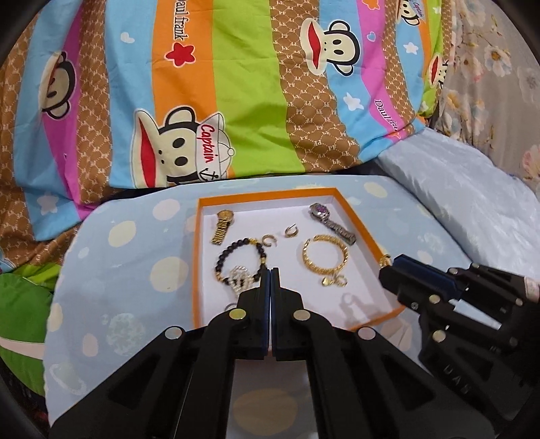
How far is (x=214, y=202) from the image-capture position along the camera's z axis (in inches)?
10.94

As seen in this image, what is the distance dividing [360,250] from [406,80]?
700mm

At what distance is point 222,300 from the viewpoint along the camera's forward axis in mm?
197

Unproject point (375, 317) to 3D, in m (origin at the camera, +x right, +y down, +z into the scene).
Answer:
(0.114, 0.106, 0.186)

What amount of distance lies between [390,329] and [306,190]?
0.218 meters

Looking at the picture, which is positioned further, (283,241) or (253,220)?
(253,220)

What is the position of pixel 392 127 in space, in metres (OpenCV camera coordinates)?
(0.346, -0.260, 0.471)

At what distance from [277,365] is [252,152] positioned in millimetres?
382

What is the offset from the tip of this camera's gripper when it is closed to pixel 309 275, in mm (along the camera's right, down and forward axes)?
(45, 29, 95)

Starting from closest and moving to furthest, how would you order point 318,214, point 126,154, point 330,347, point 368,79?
point 330,347
point 318,214
point 126,154
point 368,79

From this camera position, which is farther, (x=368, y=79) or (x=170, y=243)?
(x=368, y=79)

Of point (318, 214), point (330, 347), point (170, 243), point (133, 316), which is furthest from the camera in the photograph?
point (318, 214)

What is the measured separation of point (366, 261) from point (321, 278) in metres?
0.067

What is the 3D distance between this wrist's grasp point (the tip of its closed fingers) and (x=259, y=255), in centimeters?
11.4

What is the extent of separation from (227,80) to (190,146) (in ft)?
0.526

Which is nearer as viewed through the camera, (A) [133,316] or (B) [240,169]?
(A) [133,316]

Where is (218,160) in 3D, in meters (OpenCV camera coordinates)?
(-0.101, -0.116, 0.389)

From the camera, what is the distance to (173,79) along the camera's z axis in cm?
31.0

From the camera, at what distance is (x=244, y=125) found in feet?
1.298

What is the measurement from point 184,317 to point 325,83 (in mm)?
556

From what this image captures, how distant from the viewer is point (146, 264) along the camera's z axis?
219mm

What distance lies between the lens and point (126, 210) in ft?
0.940

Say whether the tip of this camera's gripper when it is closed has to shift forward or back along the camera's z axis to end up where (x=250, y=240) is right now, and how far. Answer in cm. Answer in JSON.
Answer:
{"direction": "forward", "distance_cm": 12.3}

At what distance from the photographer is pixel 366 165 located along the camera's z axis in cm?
44.4

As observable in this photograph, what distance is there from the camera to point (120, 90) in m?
0.268

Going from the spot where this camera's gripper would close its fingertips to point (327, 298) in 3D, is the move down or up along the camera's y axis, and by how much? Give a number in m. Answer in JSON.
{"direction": "down", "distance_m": 0.049}

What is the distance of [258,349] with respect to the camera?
0.216 feet
